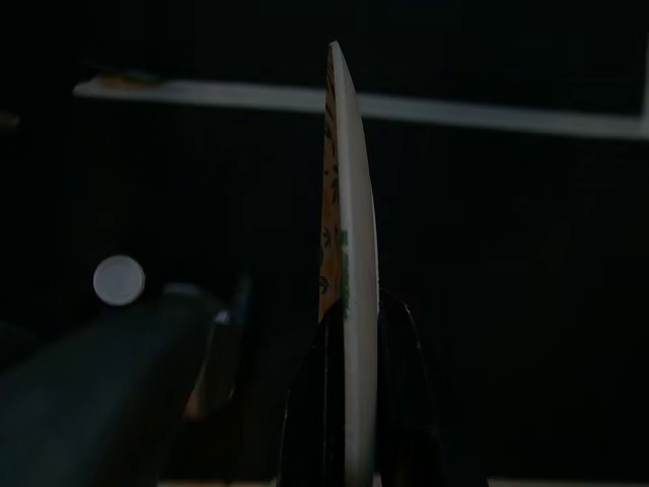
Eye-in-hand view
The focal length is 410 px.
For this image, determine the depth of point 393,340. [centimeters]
Depth: 7.6 centimeters.
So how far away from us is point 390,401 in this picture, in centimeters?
Close to 6.6 centimeters.
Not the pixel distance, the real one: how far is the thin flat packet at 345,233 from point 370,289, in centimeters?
That's roughly 1.1 centimeters.
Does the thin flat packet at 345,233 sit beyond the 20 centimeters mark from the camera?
nope
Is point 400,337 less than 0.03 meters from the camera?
nope
